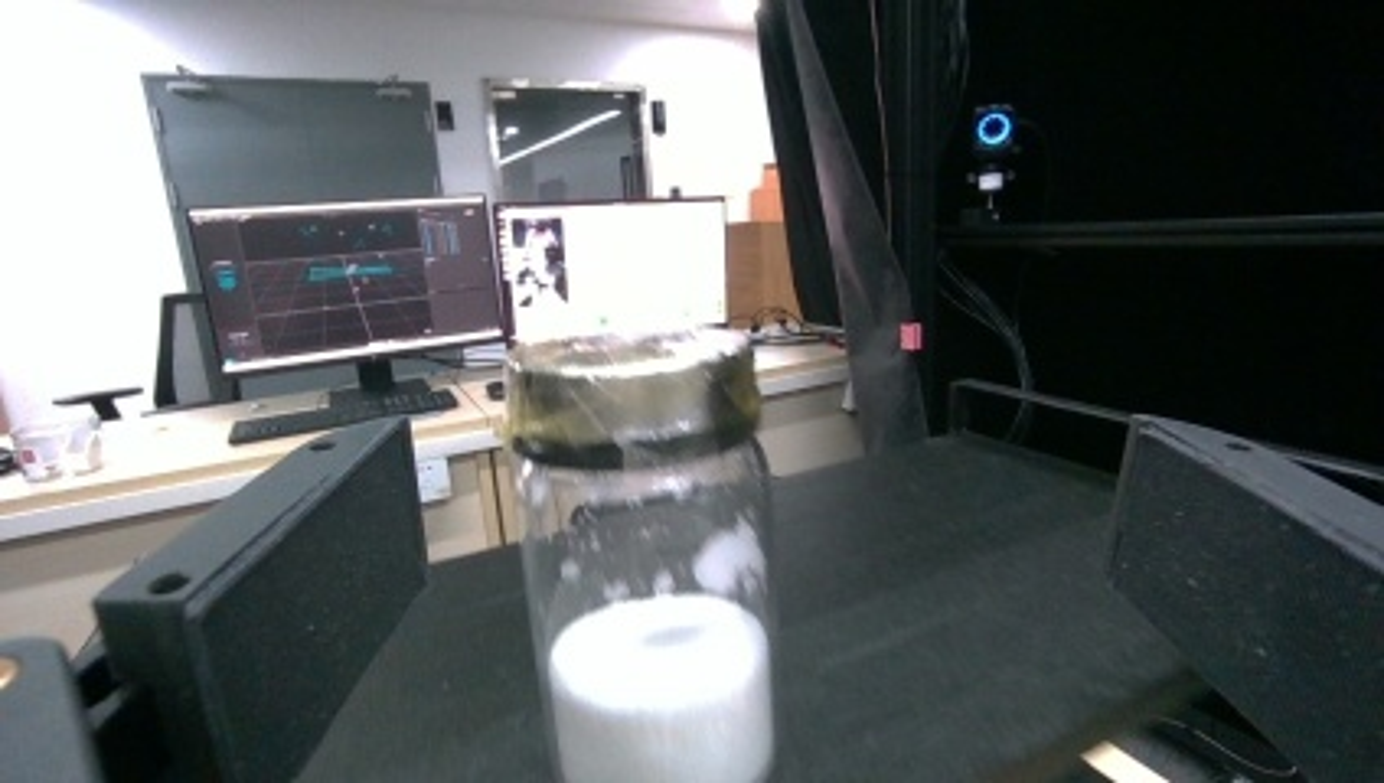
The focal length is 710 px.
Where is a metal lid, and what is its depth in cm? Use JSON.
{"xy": [634, 399], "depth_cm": 14.0}
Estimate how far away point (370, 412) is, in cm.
149.3
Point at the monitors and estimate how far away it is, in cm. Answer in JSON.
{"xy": [612, 272], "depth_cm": 182.0}
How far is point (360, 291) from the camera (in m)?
1.591
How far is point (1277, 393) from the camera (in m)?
1.055
